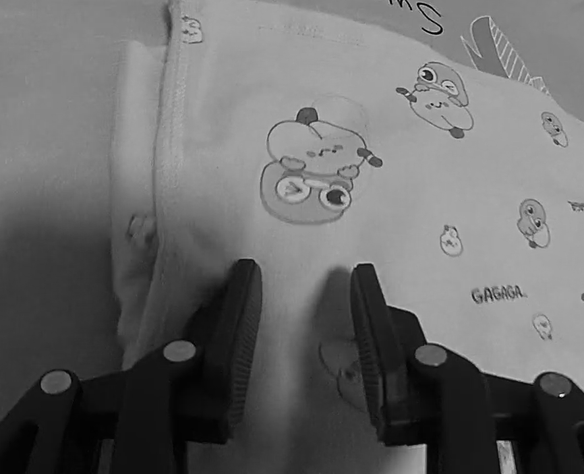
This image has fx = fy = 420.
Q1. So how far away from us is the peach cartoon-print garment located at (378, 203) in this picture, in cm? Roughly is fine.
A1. 15cm

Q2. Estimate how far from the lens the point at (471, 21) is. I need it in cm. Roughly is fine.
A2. 26cm

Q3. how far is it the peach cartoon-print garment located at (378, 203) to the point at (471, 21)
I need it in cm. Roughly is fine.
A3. 21cm

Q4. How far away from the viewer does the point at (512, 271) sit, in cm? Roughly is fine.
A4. 17cm

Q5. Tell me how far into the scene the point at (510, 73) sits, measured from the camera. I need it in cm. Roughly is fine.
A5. 26cm

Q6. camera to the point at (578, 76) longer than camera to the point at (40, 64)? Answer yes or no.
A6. yes

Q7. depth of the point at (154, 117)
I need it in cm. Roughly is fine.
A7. 13cm

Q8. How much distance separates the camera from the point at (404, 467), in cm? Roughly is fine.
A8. 12cm

